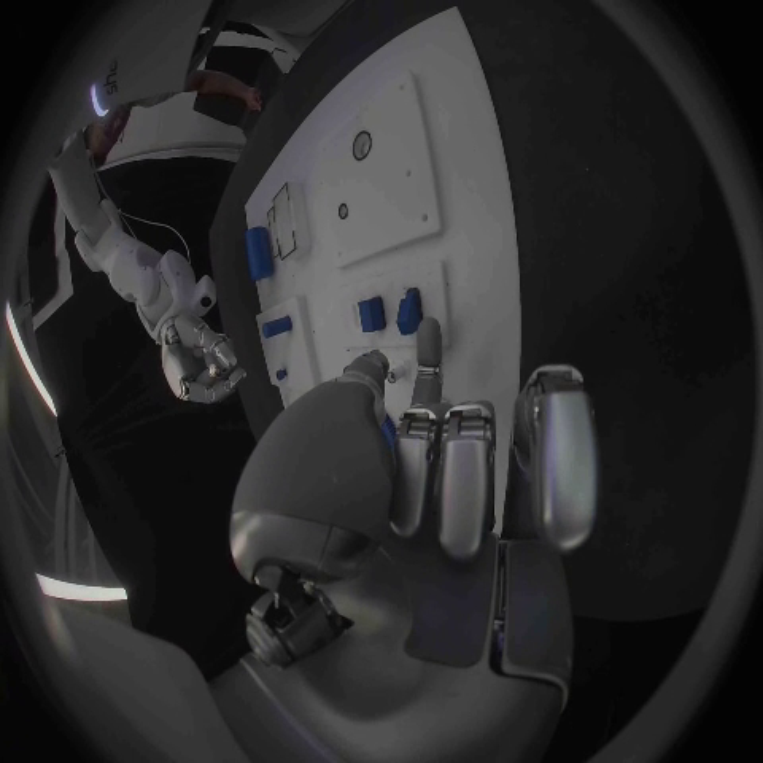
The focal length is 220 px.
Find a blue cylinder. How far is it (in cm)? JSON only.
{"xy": [258, 239], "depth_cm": 25.2}
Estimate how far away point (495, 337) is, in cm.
14.2
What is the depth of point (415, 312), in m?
0.154
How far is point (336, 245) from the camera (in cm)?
19.3
